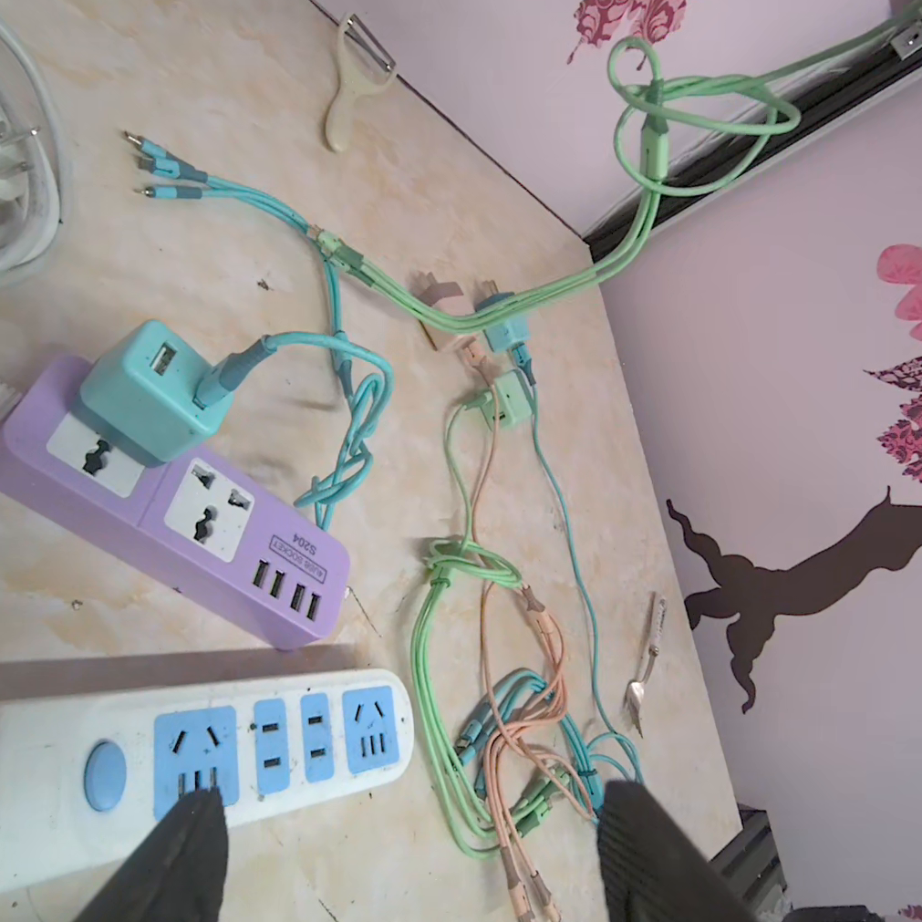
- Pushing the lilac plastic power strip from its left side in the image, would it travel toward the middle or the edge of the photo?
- The middle.
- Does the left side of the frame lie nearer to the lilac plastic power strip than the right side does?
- Yes.
